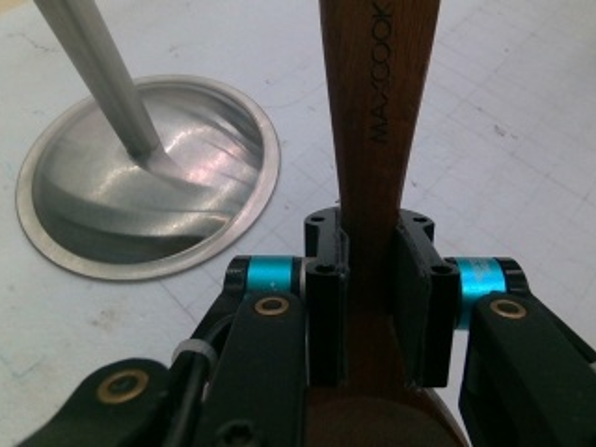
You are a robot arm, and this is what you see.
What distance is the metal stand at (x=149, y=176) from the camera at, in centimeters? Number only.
22.9
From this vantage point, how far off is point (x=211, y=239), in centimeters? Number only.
21.6
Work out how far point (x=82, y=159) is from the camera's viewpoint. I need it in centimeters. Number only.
23.8
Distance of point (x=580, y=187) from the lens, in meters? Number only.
0.227
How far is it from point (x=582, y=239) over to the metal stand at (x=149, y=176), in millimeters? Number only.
240
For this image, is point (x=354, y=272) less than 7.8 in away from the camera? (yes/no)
yes
